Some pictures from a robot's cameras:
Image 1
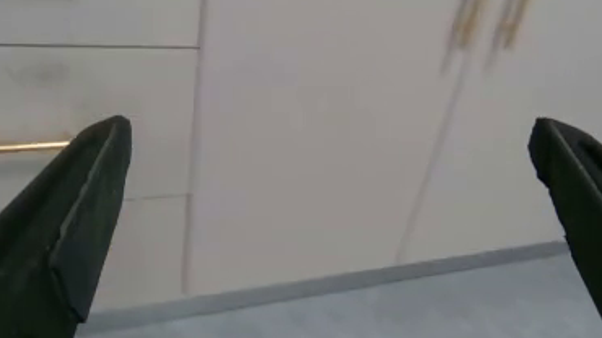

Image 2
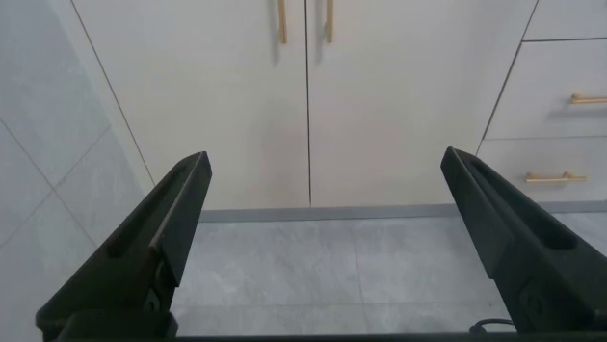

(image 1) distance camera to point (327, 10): 25.7 inches
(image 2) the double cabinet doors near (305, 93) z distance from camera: 25.1 inches
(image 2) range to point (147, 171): 29.7 inches
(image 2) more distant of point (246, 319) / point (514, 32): Point (246, 319)
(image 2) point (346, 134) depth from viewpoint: 27.8 inches
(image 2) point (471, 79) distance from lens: 24.6 inches
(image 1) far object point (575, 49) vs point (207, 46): Point (575, 49)
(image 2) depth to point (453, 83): 24.8 inches
